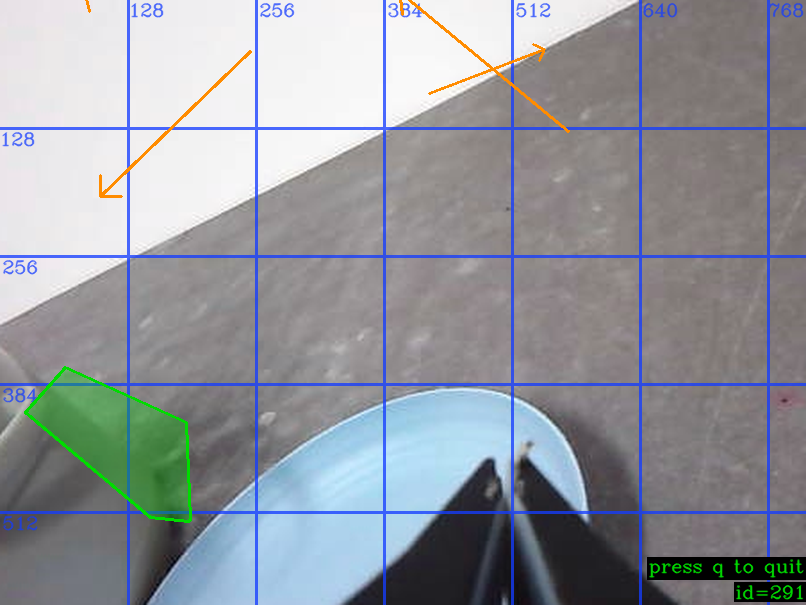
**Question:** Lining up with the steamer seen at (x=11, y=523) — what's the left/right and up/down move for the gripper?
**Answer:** 0.17 m left; 0.09 m down

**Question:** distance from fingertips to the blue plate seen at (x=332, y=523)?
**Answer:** 0.24 m

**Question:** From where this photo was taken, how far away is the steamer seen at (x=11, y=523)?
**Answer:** 0.28 m

